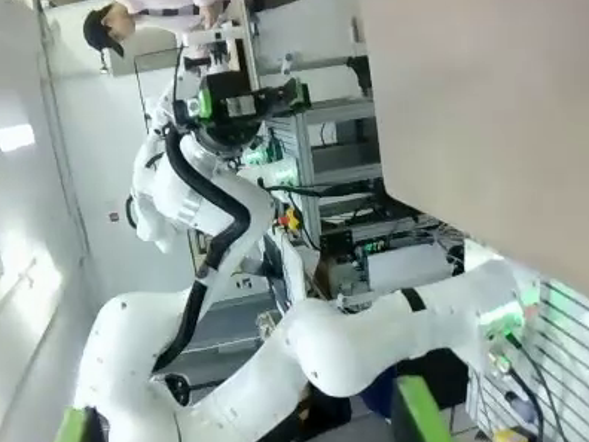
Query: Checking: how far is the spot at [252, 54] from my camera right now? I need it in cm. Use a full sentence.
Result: The distance between the lens and the spot at [252, 54] is 203.7 cm.
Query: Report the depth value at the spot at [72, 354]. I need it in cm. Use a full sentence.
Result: The depth of the spot at [72, 354] is 439.1 cm.
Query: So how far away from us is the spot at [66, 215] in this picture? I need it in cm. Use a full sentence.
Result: In this image, the depth of the spot at [66, 215] is roughly 530.3 cm.
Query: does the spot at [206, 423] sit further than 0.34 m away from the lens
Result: yes
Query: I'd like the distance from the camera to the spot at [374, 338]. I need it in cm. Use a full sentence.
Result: From where the picture was taken, the spot at [374, 338] is about 81.2 cm away.
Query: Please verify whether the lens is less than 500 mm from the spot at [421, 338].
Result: no
